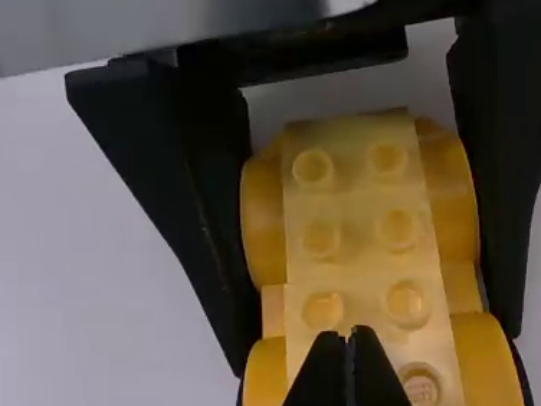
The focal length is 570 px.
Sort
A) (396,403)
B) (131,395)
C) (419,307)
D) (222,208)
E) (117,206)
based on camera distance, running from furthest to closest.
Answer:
(117,206)
(131,395)
(222,208)
(419,307)
(396,403)

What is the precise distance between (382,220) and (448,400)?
35mm

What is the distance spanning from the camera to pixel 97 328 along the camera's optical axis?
0.17 meters

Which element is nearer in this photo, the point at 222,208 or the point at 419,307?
the point at 419,307

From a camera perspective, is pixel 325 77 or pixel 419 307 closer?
pixel 419 307

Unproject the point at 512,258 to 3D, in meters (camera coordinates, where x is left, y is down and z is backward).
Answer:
(-0.053, 0.012, -0.119)

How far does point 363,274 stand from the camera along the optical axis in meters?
0.11

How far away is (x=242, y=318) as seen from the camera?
0.433 feet

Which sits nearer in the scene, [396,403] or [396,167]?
[396,403]

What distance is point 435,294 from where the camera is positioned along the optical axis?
0.336 ft

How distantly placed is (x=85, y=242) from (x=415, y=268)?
0.365 feet

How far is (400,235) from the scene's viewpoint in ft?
0.36

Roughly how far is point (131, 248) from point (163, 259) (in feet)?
0.04

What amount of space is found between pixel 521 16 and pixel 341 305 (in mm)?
63

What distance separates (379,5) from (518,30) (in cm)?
2.6

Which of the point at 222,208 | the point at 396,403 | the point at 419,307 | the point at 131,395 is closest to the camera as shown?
the point at 396,403

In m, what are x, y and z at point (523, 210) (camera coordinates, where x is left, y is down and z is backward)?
(-0.053, 0.002, -0.113)

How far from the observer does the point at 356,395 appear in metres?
0.07

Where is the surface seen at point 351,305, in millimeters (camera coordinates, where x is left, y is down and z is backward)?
(-15, 19, -105)

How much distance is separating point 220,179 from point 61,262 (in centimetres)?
7.7

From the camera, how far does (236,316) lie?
13.1 cm

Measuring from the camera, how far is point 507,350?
10.8cm

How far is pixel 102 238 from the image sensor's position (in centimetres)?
17.9
